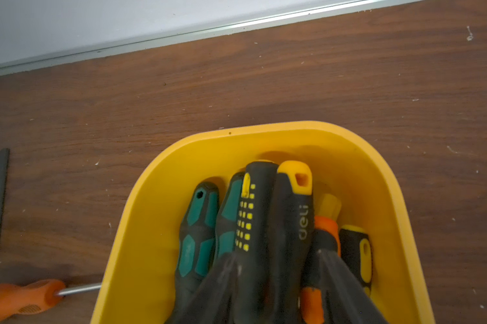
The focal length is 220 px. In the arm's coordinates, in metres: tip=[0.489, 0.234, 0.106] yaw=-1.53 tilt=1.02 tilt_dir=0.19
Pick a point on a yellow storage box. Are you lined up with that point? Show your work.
Yellow storage box: pixel (147, 224)
Going straight down, the gripper lands at: (291, 270)
Error right in the image ≈ -0.097 m
Error up in the image ≈ 0.025 m
Image right, in the arm's axes = (cos(yaw), sin(yaw)) = (cos(-1.53), sin(-1.53)) = (0.041, -0.999)
Image up, in the arm's axes = (-sin(yaw), cos(yaw)) = (0.999, 0.041)
Move = error right × image right + error up × image up = -0.097 × (0.041, -0.999) + 0.025 × (0.999, 0.041) = (0.021, 0.098) m
Target = tip + move = (0.489, 0.234) + (0.021, 0.098) = (0.510, 0.332) m
Length of the move = √(0.021² + 0.098²) = 0.100 m
Lined up (within 0.02 m)? 0.100 ≥ 0.02, so no
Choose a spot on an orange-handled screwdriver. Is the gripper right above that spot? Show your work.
Orange-handled screwdriver: pixel (19, 301)
Going straight down, the gripper lands at: (291, 270)
Error right in the image ≈ -0.230 m
Error up in the image ≈ -0.020 m
Image right, in the arm's axes = (cos(yaw), sin(yaw)) = (cos(-1.53), sin(-1.53)) = (0.041, -0.999)
Image up, in the arm's axes = (-sin(yaw), cos(yaw)) = (0.999, 0.041)
Move = error right × image right + error up × image up = -0.230 × (0.041, -0.999) + (-0.020) × (0.999, 0.041) = (-0.029, 0.229) m
Target = tip + move = (0.489, 0.234) + (-0.029, 0.229) = (0.460, 0.463) m
Length of the move = √((-0.029)² + 0.229²) = 0.231 m
Lined up (within 0.02 m)? 0.231 ≥ 0.02, so no
